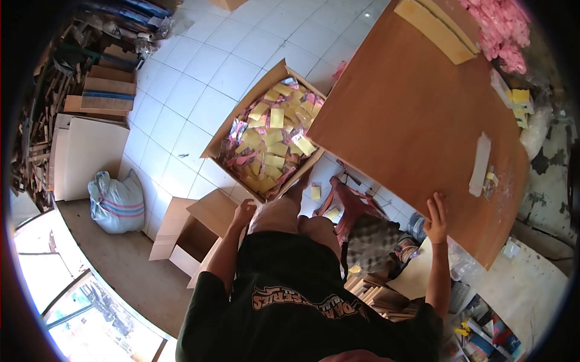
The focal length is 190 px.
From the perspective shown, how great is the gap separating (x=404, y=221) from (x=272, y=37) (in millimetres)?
1984

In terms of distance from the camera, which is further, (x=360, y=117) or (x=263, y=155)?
(x=263, y=155)

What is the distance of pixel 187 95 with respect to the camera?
4.160ft

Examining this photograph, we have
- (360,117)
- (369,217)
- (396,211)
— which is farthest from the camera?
(396,211)

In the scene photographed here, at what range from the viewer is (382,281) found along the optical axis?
124.7 cm

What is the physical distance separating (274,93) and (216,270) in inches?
32.46

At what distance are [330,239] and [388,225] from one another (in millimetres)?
313

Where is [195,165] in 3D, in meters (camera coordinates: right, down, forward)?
(-0.822, -0.165, 1.337)

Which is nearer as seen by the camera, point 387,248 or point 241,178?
point 387,248

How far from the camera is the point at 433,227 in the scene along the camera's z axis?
424mm

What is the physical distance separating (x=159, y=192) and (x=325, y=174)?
1.514 m

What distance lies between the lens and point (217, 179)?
1380 millimetres

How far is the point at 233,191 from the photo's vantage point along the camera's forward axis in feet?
4.575

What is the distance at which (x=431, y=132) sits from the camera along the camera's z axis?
1.283 ft

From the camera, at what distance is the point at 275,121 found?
2.803 ft

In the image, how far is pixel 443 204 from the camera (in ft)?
1.305

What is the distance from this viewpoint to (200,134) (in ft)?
4.300

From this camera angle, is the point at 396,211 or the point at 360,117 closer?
the point at 360,117

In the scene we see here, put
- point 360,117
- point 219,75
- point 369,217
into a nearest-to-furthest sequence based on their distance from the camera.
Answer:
1. point 360,117
2. point 369,217
3. point 219,75

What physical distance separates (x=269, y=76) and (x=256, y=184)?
21.92 inches

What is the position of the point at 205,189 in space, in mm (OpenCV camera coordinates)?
(-736, 30, 1369)

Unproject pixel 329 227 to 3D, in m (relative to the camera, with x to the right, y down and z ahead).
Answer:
(0.135, 0.176, 0.783)

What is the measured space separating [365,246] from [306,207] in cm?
72.1
